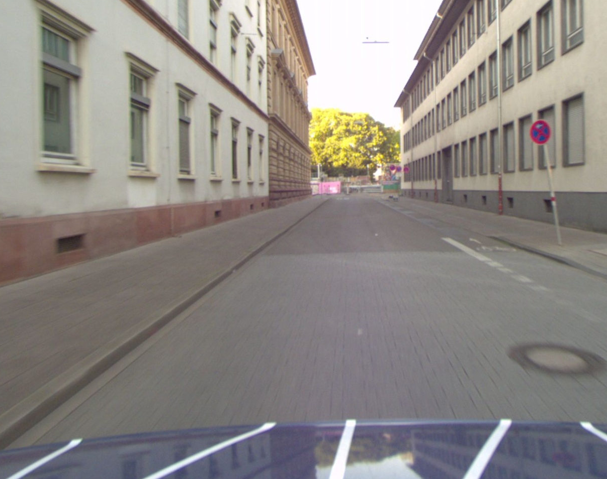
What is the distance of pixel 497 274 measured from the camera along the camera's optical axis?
818 cm

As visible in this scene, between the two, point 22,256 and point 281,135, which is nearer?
point 22,256

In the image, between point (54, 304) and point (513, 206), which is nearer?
point (54, 304)

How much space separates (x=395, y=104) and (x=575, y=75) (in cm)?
4359

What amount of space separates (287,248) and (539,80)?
34.5 feet

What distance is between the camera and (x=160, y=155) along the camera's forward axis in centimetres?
1213

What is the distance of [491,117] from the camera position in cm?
2004

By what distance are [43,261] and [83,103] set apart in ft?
11.3

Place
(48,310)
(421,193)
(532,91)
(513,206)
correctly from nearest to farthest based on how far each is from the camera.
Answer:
1. (48,310)
2. (532,91)
3. (513,206)
4. (421,193)

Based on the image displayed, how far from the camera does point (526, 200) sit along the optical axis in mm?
16433

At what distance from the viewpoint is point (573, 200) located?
1272 centimetres

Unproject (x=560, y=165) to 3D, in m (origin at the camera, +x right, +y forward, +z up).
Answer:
(8.15, 13.45, 2.32)

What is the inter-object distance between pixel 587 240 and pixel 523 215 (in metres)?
5.96

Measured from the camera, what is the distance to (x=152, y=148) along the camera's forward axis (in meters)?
11.7

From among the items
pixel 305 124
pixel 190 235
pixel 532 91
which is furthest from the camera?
pixel 305 124

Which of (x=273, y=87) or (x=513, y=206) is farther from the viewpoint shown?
(x=273, y=87)

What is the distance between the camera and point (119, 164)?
33.1 ft

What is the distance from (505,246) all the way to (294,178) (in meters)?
29.4

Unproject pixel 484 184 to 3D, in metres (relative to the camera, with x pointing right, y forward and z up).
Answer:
(9.04, 21.66, 2.78)

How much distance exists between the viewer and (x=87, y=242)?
29.8 feet

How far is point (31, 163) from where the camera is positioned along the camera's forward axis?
7.43 meters

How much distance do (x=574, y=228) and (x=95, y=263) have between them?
1248 cm

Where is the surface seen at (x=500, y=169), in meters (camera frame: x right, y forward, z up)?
(8.62, 18.79, 3.05)
